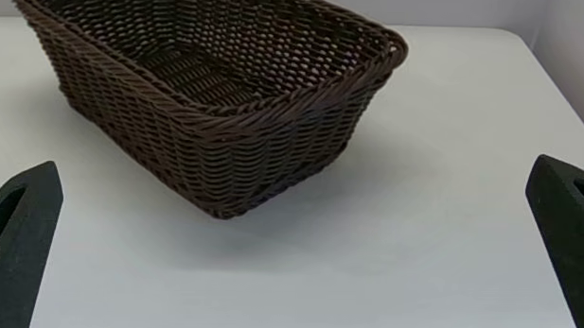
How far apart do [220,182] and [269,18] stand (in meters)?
0.196

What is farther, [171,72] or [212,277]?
[171,72]

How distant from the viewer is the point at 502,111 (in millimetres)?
551

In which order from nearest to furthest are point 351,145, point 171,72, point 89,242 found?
point 89,242 < point 351,145 < point 171,72

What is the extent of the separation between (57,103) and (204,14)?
6.39 inches

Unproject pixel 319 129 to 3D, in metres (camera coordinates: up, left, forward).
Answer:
(0.022, -0.017, 0.414)

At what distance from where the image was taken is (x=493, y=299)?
1.223 feet

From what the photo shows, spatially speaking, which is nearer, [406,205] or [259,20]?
[406,205]

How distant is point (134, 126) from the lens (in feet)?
1.428

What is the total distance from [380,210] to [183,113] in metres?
0.160

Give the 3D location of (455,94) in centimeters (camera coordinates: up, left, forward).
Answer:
(6.2, -14.6, 57.3)

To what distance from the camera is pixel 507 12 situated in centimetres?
69.5

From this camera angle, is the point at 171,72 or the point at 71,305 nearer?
the point at 71,305

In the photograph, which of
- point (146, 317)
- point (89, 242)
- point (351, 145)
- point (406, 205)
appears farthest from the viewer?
point (351, 145)

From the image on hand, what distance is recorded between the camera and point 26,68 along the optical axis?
1.919 feet

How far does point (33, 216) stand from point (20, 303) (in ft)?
0.052

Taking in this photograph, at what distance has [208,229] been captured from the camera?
41.1cm

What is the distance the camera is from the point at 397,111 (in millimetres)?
545

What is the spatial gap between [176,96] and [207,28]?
239mm

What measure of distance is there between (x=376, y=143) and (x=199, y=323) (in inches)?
8.89

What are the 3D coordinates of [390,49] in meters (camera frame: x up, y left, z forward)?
(0.078, -0.066, 0.434)

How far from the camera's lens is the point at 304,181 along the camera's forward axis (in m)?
0.459

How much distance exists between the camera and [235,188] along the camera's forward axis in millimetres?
398
